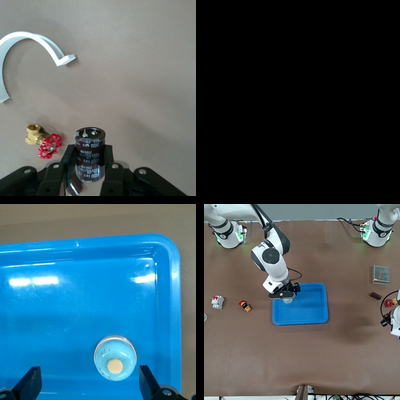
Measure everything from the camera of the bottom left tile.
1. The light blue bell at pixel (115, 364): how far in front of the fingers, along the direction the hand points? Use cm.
About 5.3 centimeters.
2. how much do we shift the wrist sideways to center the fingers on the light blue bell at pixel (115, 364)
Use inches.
Something like 1.2 inches right.
